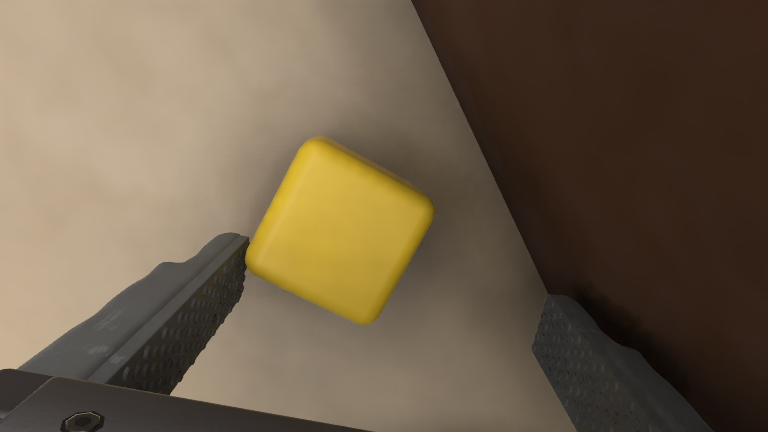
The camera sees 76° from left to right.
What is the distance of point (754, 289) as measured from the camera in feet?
0.27

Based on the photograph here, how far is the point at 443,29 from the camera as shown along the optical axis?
172 mm

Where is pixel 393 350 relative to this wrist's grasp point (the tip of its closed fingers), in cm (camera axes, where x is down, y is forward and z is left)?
(3.1, 3.7, 0.0)

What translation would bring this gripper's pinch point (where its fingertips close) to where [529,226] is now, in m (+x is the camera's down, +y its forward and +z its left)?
(-0.025, 0.010, -0.053)

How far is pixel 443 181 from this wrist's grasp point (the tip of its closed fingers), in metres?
0.06

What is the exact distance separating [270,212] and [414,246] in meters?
0.05

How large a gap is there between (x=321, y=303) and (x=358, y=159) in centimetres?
4.7

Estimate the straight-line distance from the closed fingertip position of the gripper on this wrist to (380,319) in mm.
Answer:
37

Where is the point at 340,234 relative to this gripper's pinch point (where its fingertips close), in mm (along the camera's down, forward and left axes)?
(-23, -31, 17)

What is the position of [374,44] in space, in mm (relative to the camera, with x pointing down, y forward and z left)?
(-68, 196, 4)

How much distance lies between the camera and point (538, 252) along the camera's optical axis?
7.89 inches

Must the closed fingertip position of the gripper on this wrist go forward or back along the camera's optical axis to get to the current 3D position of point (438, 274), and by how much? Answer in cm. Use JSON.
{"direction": "forward", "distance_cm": 3.2}

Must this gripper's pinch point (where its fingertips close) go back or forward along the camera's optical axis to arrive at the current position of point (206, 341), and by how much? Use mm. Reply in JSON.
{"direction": "back", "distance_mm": 39}

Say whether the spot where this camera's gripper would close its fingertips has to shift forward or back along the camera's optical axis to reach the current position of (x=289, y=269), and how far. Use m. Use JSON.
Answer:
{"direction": "back", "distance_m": 0.031}

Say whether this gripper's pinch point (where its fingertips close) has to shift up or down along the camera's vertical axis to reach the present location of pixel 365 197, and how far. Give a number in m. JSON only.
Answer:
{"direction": "up", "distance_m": 0.035}

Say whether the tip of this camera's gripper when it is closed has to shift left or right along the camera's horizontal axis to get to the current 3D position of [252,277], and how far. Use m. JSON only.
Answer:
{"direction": "left", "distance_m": 0.059}

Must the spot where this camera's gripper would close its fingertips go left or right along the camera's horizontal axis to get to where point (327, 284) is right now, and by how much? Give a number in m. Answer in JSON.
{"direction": "left", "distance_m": 0.021}

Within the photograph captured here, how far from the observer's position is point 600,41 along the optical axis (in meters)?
0.09

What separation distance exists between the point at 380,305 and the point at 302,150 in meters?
0.06

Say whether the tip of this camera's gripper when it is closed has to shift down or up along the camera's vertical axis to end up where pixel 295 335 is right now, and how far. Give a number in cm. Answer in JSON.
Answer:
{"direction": "down", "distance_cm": 2.2}
